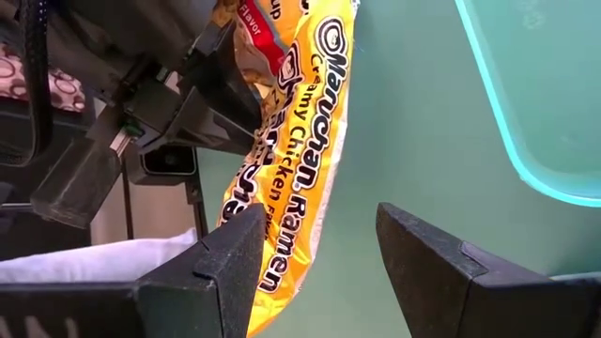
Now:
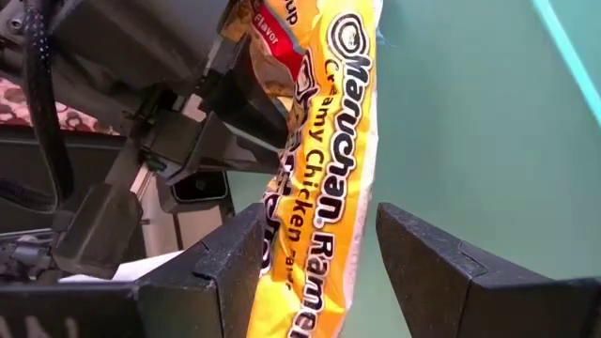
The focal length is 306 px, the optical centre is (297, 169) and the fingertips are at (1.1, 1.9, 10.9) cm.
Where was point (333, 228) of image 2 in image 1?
[307, 193]
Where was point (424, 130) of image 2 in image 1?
[383, 126]
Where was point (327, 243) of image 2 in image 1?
[301, 204]
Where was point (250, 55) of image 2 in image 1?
[233, 42]
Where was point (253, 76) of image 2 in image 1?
[233, 61]
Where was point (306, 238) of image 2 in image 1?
[285, 198]
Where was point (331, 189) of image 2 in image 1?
[309, 160]
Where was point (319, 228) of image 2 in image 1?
[296, 191]
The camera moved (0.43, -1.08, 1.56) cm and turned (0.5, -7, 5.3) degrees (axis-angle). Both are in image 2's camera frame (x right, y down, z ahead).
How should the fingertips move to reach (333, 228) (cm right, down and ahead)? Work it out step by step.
Match in image 1: (307, 193)
Lens distortion: small
Corrected for the turn = (307, 193) rotated by (-0.5, 7, -5.3) degrees = (347, 193)
Disparity in y = 193 - 228 = -35 px
Pixels from centre = 193 - 169 = 24 px
Depth = (focal length · move down - pixels from centre · move ahead) / disparity = (306 · (-1.08) - 24 · 1.56) / (-35) = (-330.48 - 37.44) / (-35) = -367.92 / (-35) = 10.5 cm
Right of the camera = (x - centre x) · depth / focal length = (333 - 297) · 10.5 / 306 = 1.2 cm
Down from the camera = (y - centre y) · depth / focal length = (228 - 169) · 10.5 / 306 = 2.0 cm
Offset = (right, down, depth) - fingertips = (1.2, 2.0, 10.5) - (1.1, 1.9, 10.9) = (0.1, 0.1, -0.4) cm
Between the fingers? yes
